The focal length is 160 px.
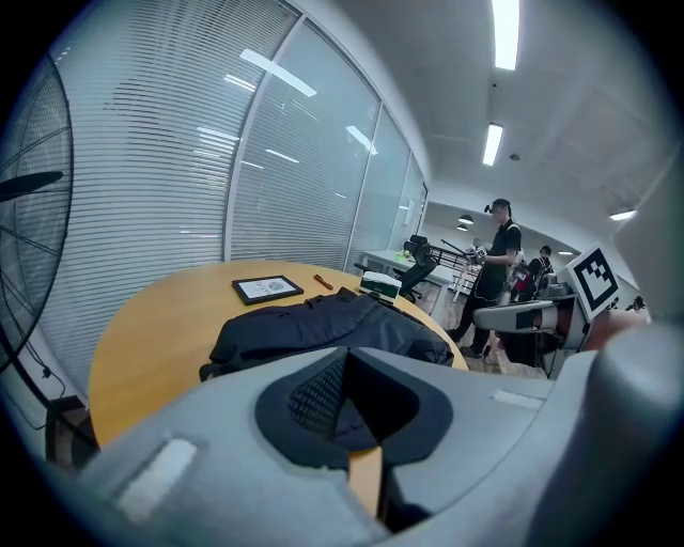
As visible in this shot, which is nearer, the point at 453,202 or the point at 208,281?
the point at 208,281

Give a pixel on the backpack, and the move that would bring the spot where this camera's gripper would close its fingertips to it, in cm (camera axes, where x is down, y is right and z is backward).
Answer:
[331, 327], offset (7.3, -3.5, -23.4)

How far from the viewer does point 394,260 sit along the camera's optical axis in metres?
1.71

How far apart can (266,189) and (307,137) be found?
1.422ft

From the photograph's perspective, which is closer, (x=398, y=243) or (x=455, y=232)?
(x=398, y=243)

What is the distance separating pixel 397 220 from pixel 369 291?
2.10 m

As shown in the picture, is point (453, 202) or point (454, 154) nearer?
point (454, 154)

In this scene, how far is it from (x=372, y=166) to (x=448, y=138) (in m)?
2.30

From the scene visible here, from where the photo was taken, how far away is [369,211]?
167.6 centimetres

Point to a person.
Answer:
[497,267]

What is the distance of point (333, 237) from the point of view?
1371 mm

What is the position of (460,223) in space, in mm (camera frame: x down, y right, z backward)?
(-1330, 3317, -3954)

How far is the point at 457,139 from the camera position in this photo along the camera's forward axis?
2129 millimetres

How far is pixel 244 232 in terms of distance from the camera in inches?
30.26

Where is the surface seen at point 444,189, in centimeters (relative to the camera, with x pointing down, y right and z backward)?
(-202.5, 250.6, -343.0)

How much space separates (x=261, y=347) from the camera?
8.64 inches

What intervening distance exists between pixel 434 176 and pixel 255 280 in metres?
4.62

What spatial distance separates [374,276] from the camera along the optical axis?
661 mm

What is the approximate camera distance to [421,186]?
9.950 ft
